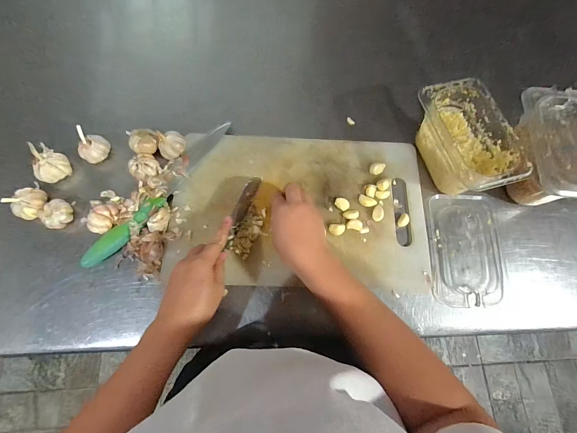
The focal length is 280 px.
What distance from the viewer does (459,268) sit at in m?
0.421

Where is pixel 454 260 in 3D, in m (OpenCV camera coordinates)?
(0.252, 0.067, 0.422)

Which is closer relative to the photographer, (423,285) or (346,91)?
(423,285)

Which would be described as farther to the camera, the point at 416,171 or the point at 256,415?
the point at 416,171

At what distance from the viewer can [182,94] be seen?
0.535m

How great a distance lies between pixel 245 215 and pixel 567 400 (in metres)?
1.679

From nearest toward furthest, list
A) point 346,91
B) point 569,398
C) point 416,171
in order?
point 416,171
point 346,91
point 569,398

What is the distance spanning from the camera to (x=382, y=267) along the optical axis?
1.387 feet

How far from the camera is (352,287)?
0.316 m

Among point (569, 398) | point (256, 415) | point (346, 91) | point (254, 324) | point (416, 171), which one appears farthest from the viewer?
point (569, 398)

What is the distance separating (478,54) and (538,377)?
1.431 metres

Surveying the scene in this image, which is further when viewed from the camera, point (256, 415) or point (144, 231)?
point (144, 231)

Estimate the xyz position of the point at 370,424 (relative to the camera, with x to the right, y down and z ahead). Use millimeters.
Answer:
(54, 136, 182)

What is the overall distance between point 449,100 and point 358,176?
18.4 cm

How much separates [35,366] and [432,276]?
1607mm

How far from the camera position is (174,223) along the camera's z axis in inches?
16.80

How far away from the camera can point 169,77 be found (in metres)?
0.535

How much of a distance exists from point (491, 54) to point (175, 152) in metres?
0.594

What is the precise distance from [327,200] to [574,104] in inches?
15.03

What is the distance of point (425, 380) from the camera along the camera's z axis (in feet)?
0.911

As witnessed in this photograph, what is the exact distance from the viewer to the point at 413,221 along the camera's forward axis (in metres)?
0.444

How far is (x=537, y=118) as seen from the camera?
39.1 cm

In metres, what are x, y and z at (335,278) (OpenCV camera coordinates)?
(0.054, 0.071, 0.320)
